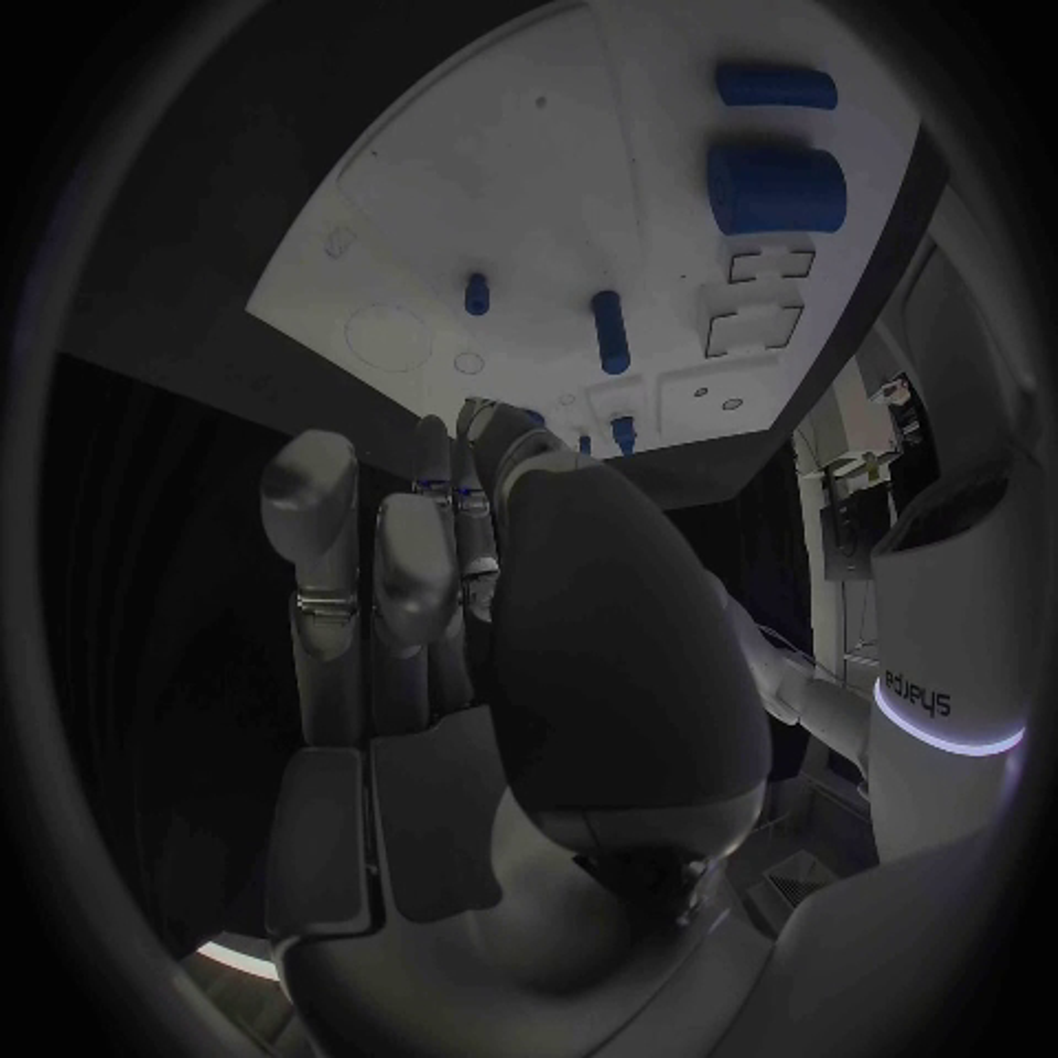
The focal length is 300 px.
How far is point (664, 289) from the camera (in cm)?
15.1
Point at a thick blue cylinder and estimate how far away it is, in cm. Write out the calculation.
Pixel: (616, 358)
Endpoints: (604, 291), (617, 374)
Span in pixels = sqrt((617 - 604)^2 + (374 - 291)^2) = 84 px
Real span ≈ 4.0 cm
Distance = focal length * real span / span in pixels = 300 * 4.0 / 84 = 14.3 cm
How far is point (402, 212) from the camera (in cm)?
9.4
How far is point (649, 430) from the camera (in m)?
0.323
